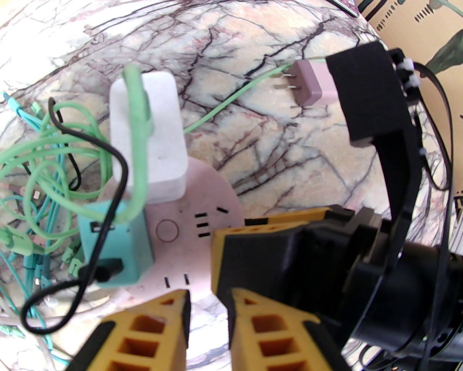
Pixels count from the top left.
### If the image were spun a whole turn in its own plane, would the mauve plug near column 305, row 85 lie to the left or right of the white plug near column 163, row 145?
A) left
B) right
B)

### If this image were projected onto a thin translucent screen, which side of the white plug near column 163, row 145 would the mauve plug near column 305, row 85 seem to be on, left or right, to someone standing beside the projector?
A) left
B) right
B)

